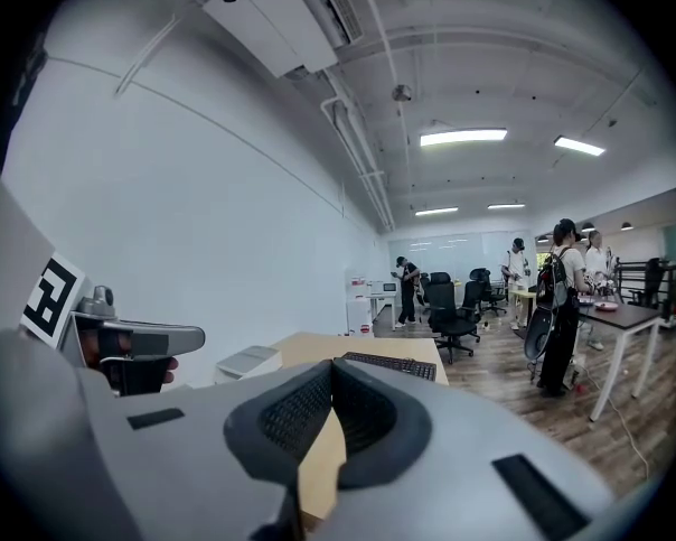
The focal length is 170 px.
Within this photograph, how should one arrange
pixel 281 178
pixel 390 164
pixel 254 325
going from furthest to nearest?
pixel 390 164, pixel 281 178, pixel 254 325

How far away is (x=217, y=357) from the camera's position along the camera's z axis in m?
0.665

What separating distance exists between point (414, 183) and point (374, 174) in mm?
2459

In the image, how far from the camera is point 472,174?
3.207 m

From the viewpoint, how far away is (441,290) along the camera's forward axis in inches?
82.02

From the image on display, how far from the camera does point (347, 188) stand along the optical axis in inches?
108.02

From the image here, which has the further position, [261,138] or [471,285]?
[471,285]

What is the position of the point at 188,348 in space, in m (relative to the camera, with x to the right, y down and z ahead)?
(-0.158, 0.082, 0.132)

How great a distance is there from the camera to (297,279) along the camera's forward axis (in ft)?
4.404

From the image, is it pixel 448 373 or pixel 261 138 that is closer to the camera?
pixel 261 138

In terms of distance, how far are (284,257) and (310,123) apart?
1803 millimetres

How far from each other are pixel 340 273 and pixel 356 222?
129.3 centimetres

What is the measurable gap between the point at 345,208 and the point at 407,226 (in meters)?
2.870

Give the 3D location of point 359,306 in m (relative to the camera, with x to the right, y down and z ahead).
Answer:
(0.290, 0.475, 2.191)

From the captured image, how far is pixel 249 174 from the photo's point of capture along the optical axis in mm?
930

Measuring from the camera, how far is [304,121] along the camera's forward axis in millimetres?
1591

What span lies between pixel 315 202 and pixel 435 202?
4237 millimetres

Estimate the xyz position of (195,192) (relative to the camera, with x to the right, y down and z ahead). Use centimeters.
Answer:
(-68.0, -38.1, 62.3)

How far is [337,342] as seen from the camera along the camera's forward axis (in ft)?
3.335

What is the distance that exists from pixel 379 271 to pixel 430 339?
12.719 ft

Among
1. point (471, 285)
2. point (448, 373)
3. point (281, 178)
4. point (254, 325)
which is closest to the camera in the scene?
point (254, 325)

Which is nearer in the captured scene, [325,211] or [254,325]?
[254,325]

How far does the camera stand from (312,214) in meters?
1.644
